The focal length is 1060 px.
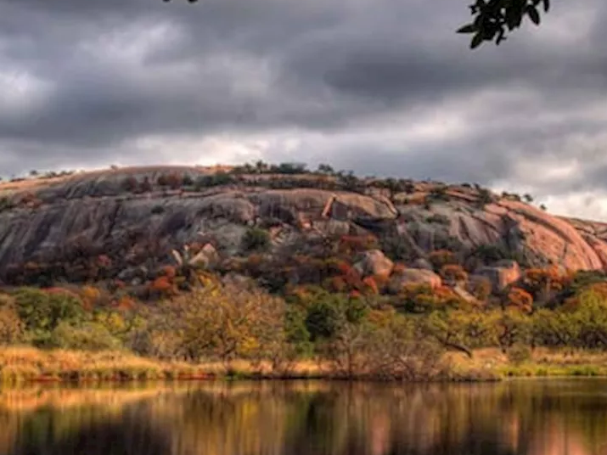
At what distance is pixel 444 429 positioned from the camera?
31.2 meters

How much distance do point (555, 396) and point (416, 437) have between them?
60.4 feet

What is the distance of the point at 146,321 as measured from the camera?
67843 millimetres

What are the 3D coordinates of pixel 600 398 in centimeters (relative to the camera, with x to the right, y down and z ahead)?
(1285, 740, 4494)

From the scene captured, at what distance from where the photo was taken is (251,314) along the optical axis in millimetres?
58027

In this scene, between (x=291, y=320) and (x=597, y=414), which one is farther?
(x=291, y=320)

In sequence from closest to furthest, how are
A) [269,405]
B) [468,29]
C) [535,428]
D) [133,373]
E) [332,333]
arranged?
[468,29] < [535,428] < [269,405] < [133,373] < [332,333]

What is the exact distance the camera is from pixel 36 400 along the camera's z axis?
39659mm

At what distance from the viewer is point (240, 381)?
5331cm

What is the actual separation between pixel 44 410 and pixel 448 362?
25.5 meters

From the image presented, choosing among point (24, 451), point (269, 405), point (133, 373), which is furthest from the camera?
point (133, 373)

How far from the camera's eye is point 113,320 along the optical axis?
72237mm

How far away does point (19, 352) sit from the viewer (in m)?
50.6

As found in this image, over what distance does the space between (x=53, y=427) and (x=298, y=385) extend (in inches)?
844

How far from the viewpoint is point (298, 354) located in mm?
58533

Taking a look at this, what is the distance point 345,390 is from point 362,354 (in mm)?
8796

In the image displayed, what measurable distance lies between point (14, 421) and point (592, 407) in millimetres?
21046

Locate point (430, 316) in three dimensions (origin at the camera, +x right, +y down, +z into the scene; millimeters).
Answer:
(9580, 6676, 78921)

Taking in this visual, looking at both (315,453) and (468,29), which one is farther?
(315,453)

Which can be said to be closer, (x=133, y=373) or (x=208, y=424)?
(x=208, y=424)

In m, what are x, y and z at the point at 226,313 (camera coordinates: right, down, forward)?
(-4.24, 4.75, 58.32)

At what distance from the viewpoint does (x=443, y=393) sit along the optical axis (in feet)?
154

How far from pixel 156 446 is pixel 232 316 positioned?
31.4 meters
